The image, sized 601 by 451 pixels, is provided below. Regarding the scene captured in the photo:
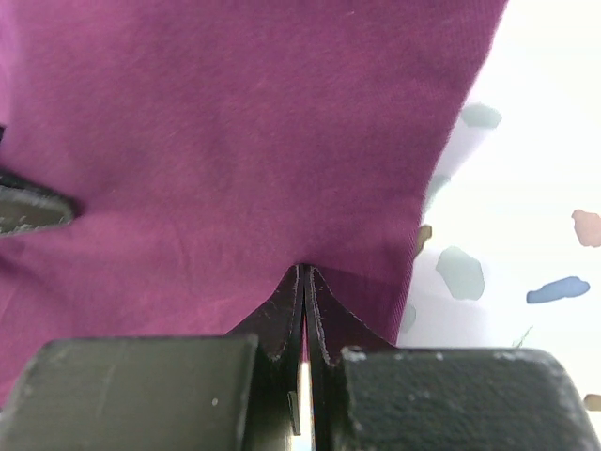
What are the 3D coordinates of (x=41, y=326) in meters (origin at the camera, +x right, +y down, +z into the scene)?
(-0.119, 0.042, 0.163)

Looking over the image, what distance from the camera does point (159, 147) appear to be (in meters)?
0.126

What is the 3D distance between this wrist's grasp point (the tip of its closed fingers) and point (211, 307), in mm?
44

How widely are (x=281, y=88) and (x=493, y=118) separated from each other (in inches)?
2.51

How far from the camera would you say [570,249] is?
0.102 meters

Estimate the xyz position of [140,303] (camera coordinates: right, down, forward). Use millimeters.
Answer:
(-72, 31, 157)

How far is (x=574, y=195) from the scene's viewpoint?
0.099m

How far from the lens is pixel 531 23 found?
0.098 metres

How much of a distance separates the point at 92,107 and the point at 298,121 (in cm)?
6.7

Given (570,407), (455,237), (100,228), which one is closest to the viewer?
(570,407)

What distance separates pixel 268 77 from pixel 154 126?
4.2cm

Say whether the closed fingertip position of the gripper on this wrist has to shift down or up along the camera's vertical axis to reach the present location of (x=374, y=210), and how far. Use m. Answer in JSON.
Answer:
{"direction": "up", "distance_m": 0.025}

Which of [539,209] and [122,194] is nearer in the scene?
[539,209]

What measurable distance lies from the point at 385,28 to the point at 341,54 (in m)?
0.013

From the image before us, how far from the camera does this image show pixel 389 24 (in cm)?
9.8

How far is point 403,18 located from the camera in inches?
3.80

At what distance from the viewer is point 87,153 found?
125mm

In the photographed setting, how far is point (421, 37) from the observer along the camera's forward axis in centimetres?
9.8

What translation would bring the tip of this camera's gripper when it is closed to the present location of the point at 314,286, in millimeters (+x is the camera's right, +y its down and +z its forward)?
(3, 0, -30)

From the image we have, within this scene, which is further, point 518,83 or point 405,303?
point 405,303

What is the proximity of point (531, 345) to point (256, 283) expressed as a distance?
0.323 ft

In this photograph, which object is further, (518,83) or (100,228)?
(100,228)

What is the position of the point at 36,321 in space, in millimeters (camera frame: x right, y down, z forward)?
(-121, 40, 163)

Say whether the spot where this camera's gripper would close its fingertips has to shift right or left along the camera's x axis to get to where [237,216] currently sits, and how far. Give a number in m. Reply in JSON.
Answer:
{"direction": "left", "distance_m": 0.025}

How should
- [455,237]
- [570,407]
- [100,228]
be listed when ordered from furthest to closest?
1. [100,228]
2. [455,237]
3. [570,407]

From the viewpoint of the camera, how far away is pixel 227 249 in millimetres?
144
